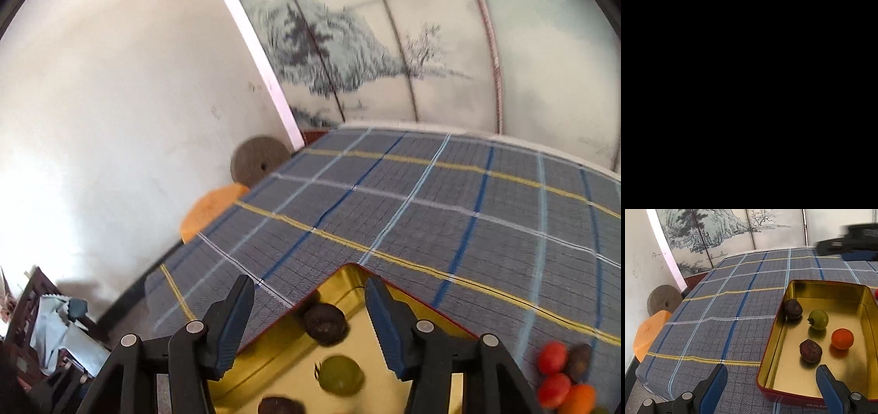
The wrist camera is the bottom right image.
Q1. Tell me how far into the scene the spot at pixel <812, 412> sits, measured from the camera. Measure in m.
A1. 0.145 m

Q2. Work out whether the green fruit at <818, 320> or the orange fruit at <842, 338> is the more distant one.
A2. the green fruit

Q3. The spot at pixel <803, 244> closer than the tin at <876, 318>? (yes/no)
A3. no

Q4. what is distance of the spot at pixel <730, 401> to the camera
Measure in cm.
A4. 18.9 cm

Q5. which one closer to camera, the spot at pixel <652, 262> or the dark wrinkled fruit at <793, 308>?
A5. the dark wrinkled fruit at <793, 308>

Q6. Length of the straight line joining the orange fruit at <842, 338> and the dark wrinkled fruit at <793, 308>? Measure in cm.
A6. 10.8 cm

